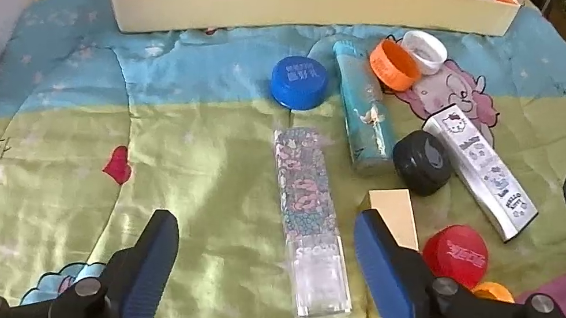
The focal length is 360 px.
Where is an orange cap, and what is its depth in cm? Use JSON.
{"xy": [394, 66], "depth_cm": 18.8}
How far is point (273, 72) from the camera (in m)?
0.182
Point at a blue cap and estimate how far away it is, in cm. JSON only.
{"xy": [299, 78], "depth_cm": 17.7}
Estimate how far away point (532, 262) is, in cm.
13.1
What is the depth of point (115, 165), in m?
0.153
